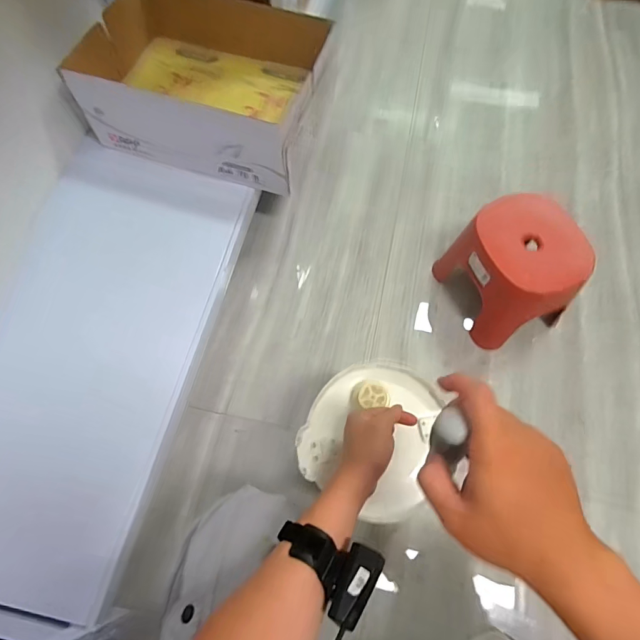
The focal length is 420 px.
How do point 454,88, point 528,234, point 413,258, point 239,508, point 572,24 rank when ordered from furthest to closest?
point 572,24 → point 454,88 → point 413,258 → point 528,234 → point 239,508

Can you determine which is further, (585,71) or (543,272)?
(585,71)

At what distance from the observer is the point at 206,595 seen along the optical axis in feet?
1.441

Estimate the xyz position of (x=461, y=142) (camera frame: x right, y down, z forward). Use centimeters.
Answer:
(38.4, -47.9, 114.3)

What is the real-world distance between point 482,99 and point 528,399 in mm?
877

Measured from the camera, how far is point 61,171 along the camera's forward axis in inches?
35.13

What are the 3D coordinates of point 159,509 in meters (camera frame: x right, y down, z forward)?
(-0.285, 0.339, 0.750)

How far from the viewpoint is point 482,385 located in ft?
0.976

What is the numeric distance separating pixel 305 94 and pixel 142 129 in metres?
0.341

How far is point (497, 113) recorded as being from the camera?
119.1 centimetres

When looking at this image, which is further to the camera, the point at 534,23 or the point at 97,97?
the point at 534,23

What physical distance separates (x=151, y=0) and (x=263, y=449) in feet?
3.259

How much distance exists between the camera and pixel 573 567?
0.838 feet

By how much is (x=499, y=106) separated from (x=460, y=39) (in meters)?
0.346

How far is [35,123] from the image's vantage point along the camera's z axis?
0.814 meters

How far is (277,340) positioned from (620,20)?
1.611 metres

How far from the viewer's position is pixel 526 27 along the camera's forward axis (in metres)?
1.395

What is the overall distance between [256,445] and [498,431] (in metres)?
0.598

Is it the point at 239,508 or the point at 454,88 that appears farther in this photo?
the point at 454,88

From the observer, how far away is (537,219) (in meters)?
0.771

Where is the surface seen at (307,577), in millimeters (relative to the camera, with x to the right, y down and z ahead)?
(-12, 242, 392)

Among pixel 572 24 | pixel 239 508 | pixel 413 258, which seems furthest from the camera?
pixel 572 24

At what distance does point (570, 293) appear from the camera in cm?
78.3
